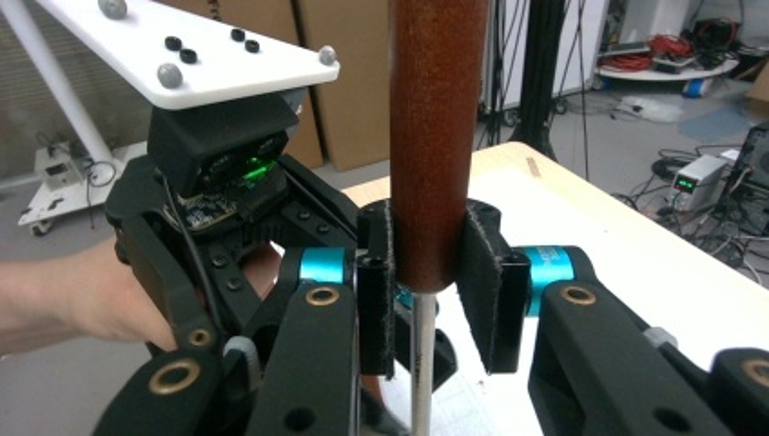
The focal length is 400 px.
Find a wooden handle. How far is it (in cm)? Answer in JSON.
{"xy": [436, 26], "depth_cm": 7.0}
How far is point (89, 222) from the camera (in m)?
1.891
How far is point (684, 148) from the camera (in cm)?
190.4
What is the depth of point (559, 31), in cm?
126.6
